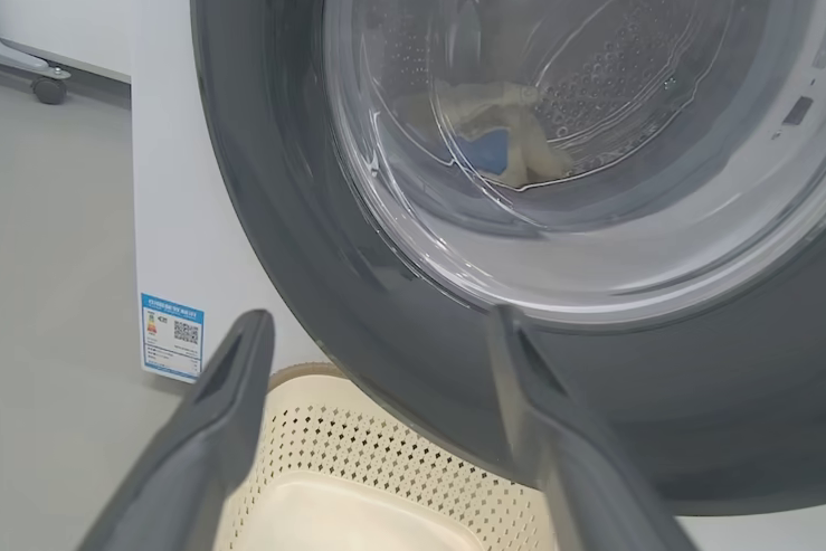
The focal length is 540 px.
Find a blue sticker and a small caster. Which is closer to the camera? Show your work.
Blue sticker: pixel (173, 323), depth ~ 50.5 cm
Small caster: pixel (49, 88), depth ~ 96.3 cm
Comparison: 50.5 < 96.3
Closer to the camera: blue sticker
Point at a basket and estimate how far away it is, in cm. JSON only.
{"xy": [382, 543], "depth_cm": 51.7}
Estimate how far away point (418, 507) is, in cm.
52.6
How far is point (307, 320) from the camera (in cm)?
34.0
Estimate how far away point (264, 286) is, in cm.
47.3
